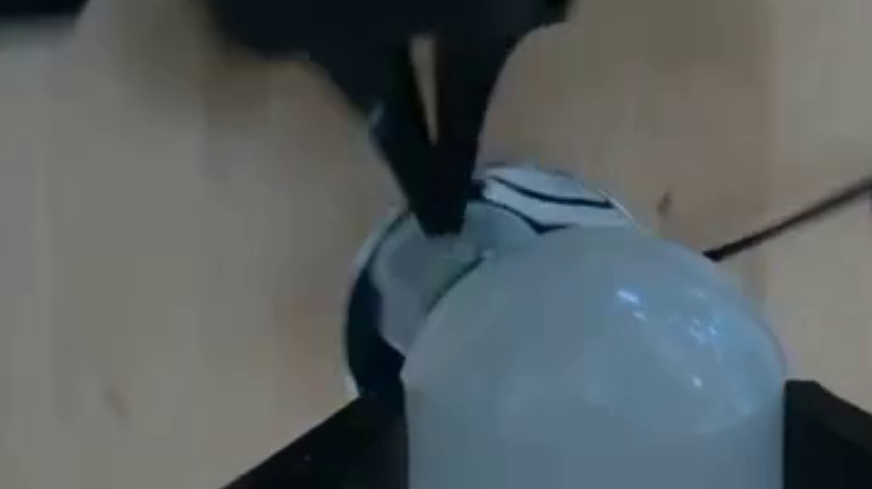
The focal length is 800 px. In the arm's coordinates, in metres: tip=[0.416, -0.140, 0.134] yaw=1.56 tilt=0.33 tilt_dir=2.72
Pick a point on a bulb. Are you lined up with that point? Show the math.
Bulb: at (593, 428)
Where the gripper would land: (590, 407)
Error right in the picture ≈ -0.002 m
Error up in the picture ≈ -0.001 m
Picture right, in the arm's axes = (cos(yaw), sin(yaw)) = (cos(1.56), sin(1.56)) = (0.011, 1.000)
Picture up, in the arm's axes = (-sin(yaw), cos(yaw)) = (-1.000, 0.011)
Move = error right · picture right + error up · picture up = -0.002 · (0.011, 1.000) + (-0.001) · (-1.000, 0.011) = (0.001, -0.002) m
New position = tip + move = (0.416, -0.140) + (0.001, -0.002) = (0.417, -0.142) m
Length of the move = √(0.001² + (-0.002)²) = 0.002 m
Lined up (within 0.02 m)? 0.002 < 0.02, so yes
